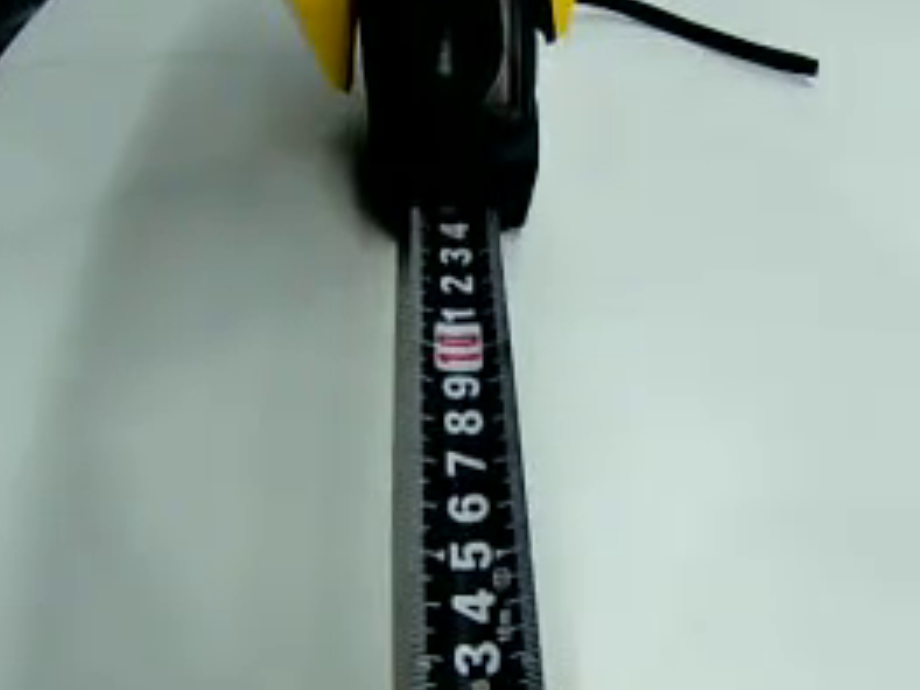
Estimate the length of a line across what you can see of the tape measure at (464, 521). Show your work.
Actual span: about 2.4 cm
Edges: (402, 528), (524, 516)
Apparent span = sqrt((524 - 402)^2 + (528 - 516)^2) = 123 px
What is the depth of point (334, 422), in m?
0.169
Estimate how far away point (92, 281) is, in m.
0.196
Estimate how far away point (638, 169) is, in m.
0.220
